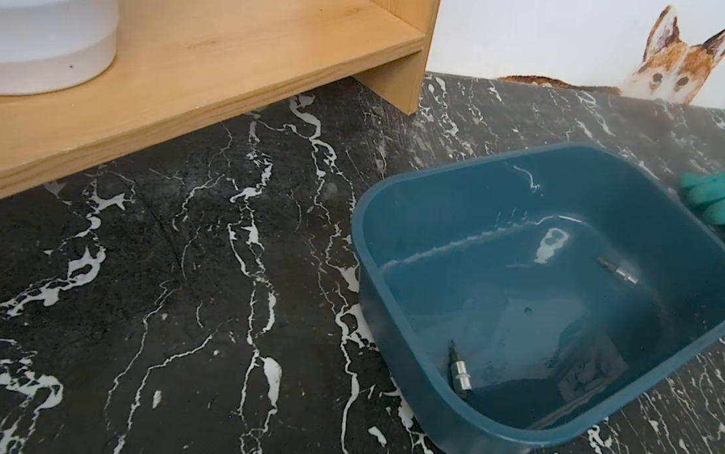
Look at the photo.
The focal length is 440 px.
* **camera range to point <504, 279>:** 30.5 cm
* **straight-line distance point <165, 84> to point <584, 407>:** 30.2 cm
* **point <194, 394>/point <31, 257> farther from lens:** point <31, 257>
